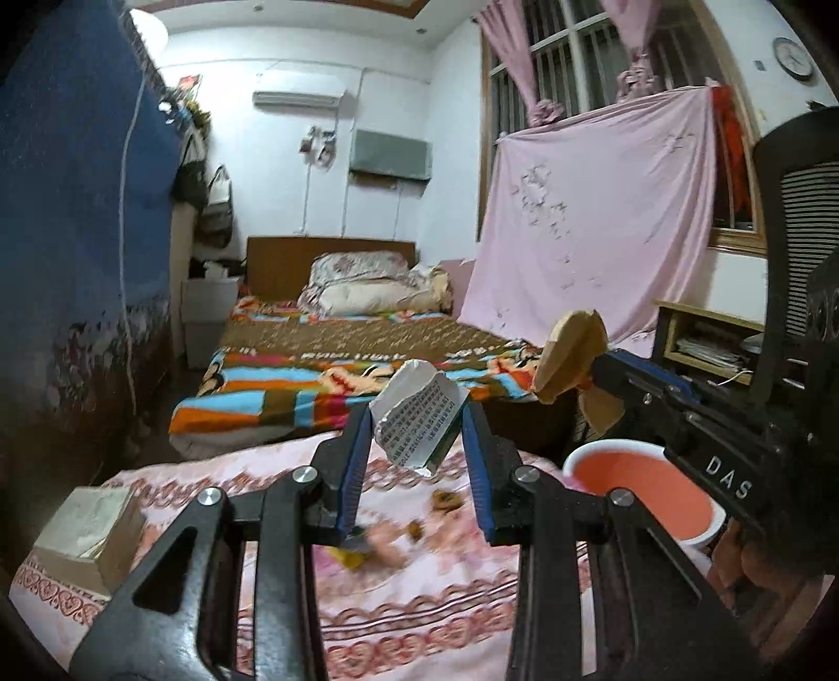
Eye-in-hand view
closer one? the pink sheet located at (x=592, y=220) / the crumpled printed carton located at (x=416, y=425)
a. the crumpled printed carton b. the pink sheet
a. the crumpled printed carton
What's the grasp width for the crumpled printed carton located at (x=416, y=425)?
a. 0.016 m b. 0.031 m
b. 0.031 m
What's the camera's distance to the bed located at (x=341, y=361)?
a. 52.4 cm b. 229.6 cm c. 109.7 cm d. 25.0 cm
c. 109.7 cm
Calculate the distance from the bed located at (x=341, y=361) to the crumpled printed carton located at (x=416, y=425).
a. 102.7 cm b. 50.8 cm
a. 102.7 cm
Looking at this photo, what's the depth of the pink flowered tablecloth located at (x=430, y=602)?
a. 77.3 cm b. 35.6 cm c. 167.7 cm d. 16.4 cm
d. 16.4 cm
